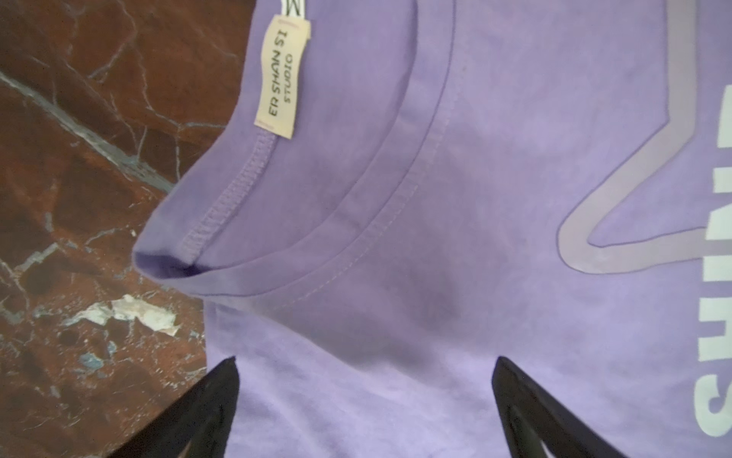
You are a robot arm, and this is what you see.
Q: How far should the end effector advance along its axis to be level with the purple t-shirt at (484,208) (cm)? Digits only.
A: 4.0
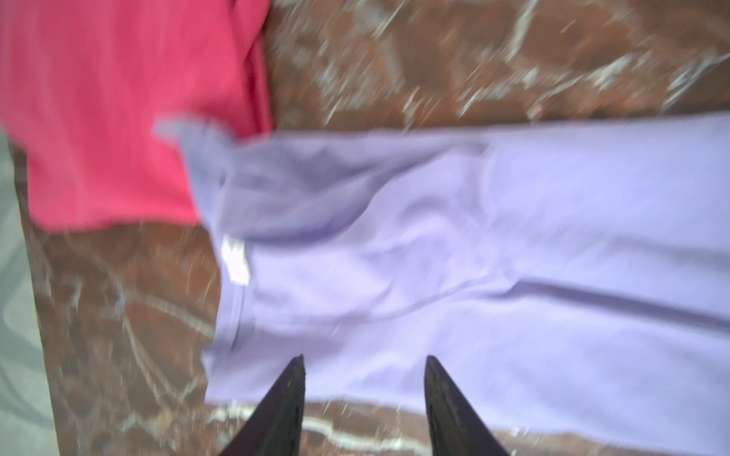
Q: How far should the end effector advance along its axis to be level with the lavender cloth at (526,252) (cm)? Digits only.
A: 7.4
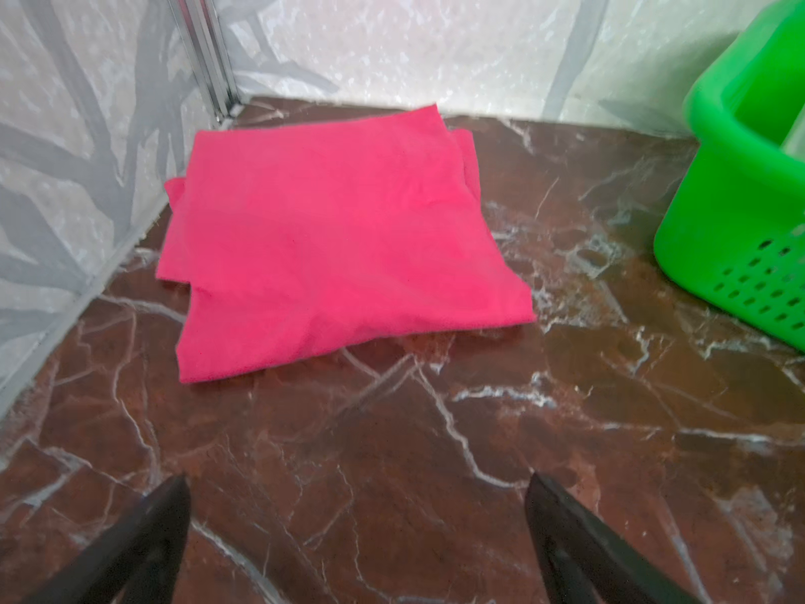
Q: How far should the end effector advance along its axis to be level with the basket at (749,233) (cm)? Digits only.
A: 10.9
